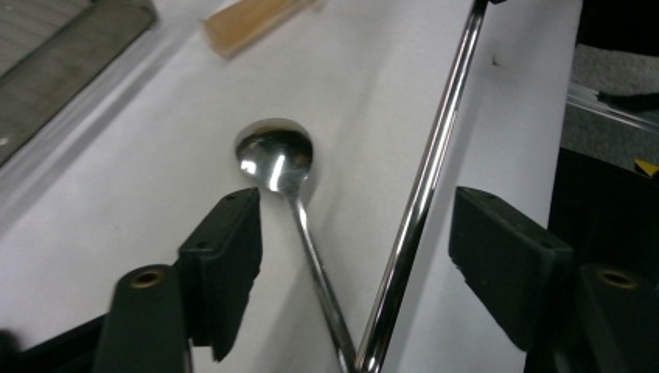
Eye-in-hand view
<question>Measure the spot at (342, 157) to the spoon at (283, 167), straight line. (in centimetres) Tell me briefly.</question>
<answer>Somewhere around 3.2 cm.</answer>
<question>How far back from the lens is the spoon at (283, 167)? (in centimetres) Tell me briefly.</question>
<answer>That's 15.6 cm.</answer>
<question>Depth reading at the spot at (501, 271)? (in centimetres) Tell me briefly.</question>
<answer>That's 8.0 cm.</answer>
